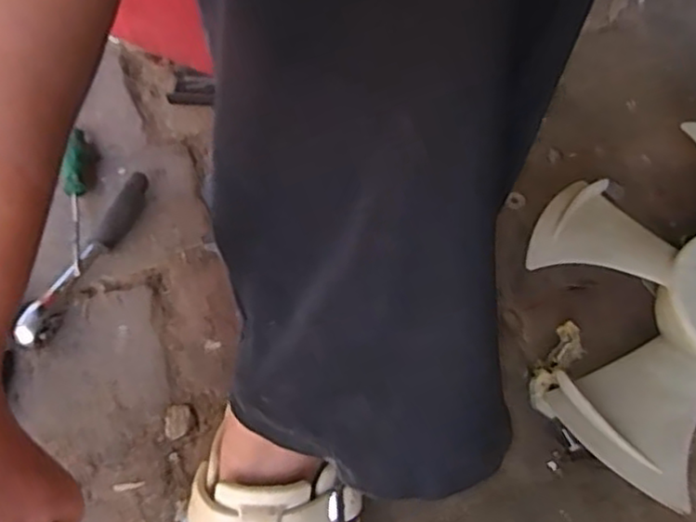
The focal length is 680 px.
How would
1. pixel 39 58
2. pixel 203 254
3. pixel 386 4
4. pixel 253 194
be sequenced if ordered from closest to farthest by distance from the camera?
pixel 386 4 < pixel 253 194 < pixel 39 58 < pixel 203 254

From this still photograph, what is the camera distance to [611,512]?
0.422m

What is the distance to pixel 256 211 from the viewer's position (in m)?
0.230

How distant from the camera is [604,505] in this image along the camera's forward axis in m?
0.425

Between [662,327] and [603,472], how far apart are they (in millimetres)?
107

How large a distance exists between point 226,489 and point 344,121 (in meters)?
0.261

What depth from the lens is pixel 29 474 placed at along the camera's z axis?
27.2cm

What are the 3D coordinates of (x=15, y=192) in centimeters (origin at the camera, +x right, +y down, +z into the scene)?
(-11.7, -2.4, 26.7)

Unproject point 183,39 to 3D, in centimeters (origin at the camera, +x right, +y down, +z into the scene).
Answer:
(-12.3, -17.0, 55.1)

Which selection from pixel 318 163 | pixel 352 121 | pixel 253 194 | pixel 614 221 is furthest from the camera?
pixel 614 221

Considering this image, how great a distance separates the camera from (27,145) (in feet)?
0.885

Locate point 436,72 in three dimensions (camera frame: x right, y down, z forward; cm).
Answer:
(1.9, -3.9, 14.1)

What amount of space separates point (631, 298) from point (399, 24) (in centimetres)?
41.8

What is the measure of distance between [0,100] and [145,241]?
0.306 meters

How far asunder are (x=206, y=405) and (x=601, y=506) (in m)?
0.280

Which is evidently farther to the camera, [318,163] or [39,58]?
[39,58]

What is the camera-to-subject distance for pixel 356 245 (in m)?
0.200

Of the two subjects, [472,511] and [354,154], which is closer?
[354,154]

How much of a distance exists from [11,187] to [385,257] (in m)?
0.150

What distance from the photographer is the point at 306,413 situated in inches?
11.69

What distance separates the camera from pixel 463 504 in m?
0.443

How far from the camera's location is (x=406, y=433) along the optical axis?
0.264m
